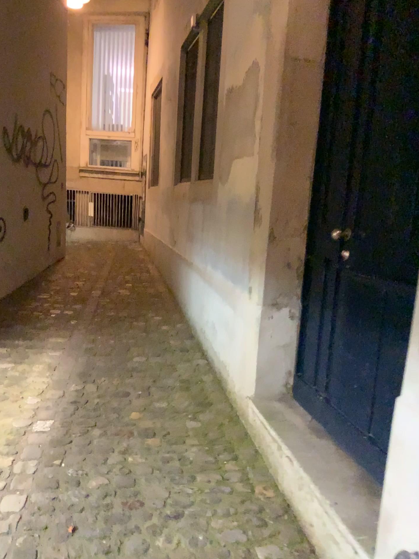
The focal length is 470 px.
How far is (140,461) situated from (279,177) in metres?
1.39

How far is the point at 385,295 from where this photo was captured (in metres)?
1.66

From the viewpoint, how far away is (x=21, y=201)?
14.0 ft

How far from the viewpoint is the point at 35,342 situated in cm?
313

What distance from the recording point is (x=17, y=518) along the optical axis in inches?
65.1

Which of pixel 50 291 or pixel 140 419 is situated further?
pixel 50 291

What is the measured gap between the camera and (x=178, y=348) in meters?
3.23

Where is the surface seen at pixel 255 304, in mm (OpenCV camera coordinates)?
(224, 124, 2281)

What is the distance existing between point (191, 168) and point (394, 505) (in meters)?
3.60

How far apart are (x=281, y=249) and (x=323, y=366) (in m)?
0.56

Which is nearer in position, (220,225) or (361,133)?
(361,133)

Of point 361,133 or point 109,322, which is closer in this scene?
point 361,133

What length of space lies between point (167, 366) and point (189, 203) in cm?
152

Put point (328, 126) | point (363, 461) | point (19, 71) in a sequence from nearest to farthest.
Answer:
point (363, 461) → point (328, 126) → point (19, 71)

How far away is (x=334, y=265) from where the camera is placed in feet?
6.64

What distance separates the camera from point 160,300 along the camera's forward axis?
425cm

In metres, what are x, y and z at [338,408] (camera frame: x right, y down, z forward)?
(0.53, 0.53, 1.93)

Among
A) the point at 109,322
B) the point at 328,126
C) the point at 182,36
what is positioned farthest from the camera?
the point at 182,36

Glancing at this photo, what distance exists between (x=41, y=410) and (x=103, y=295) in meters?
1.95

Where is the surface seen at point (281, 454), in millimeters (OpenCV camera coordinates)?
(290, 704, 1884)

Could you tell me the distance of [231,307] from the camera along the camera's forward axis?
263cm

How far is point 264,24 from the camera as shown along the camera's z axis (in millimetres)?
2217

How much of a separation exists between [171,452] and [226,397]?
0.61 m
